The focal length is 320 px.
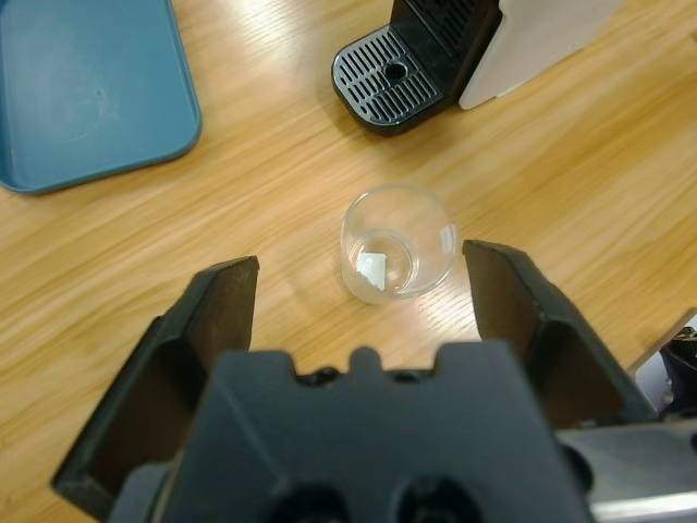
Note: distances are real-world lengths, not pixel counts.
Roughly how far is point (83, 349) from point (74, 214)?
0.108m

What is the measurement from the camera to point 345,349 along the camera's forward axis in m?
0.260

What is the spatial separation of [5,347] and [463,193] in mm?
387

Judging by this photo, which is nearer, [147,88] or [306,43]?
[147,88]

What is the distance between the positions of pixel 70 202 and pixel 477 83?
0.343m

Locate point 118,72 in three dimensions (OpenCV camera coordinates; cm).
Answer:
(-20.7, -18.3, 27.6)

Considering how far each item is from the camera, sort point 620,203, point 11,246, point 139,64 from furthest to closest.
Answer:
point 620,203 > point 139,64 > point 11,246

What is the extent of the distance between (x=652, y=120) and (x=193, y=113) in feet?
1.452

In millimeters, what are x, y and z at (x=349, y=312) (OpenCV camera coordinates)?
(-6, 24, 264)

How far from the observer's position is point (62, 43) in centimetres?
27.6

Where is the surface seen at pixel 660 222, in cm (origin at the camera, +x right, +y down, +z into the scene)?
(28.9, -5.7, 30.1)

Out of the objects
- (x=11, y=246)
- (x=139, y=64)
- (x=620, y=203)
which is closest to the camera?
(x=11, y=246)

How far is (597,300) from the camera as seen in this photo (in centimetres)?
28.4

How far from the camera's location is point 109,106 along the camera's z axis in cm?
27.0

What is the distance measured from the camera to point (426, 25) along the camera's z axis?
0.809 ft

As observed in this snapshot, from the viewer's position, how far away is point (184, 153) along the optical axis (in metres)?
0.268

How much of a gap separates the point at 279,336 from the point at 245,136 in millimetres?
173

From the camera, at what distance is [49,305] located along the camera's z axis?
244mm

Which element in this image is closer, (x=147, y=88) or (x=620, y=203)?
(x=147, y=88)

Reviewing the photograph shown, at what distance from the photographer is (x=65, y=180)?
0.817 ft

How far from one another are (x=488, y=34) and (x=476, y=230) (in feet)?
0.462

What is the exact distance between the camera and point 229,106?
11.09 inches

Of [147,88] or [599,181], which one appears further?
[599,181]
